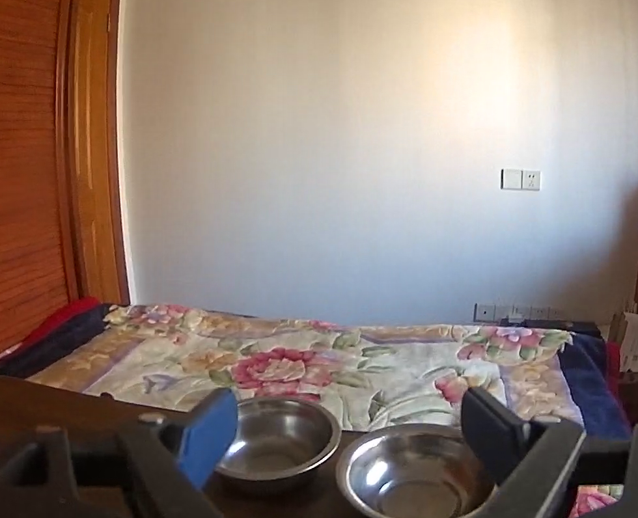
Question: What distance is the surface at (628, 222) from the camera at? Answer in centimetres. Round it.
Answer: 183 centimetres

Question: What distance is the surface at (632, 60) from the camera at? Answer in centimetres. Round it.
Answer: 167 centimetres

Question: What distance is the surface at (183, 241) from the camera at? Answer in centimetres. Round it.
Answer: 239 centimetres

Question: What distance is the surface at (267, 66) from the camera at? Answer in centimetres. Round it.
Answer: 210 centimetres

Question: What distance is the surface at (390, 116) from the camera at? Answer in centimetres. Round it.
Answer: 202 centimetres

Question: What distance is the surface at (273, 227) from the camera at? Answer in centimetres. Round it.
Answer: 225 centimetres

